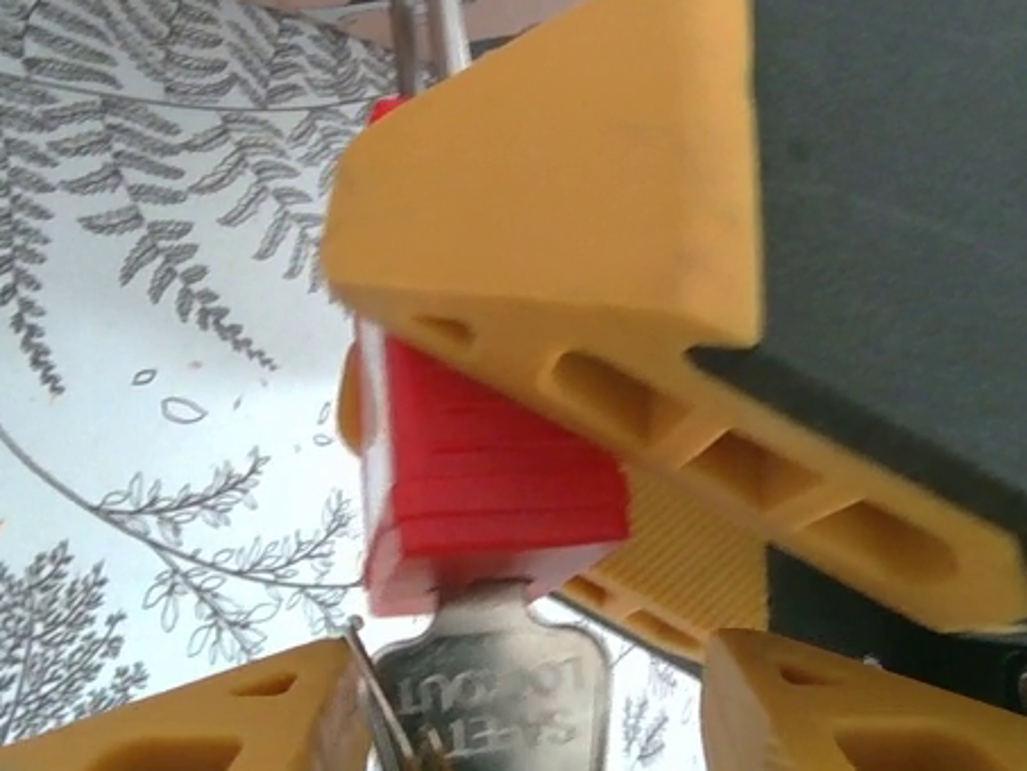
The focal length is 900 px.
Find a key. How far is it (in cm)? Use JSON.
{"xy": [486, 708], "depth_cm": 7.7}
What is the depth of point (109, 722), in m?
0.07
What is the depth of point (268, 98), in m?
0.18
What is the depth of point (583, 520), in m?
0.07
